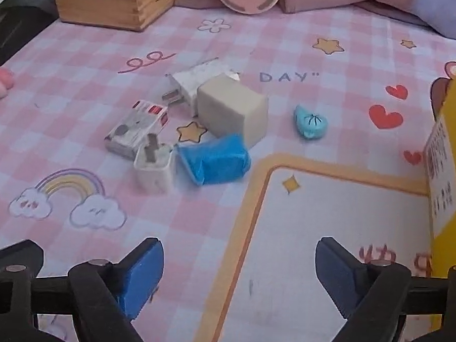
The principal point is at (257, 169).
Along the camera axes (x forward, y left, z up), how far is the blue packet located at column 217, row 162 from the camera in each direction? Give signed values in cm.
(27.4, 1.5, -0.4)
